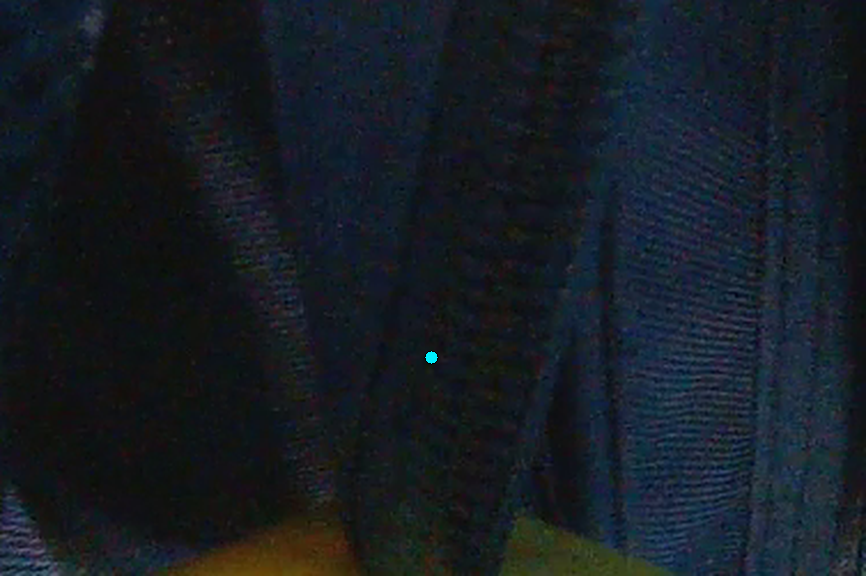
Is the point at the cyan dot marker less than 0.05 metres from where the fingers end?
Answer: yep
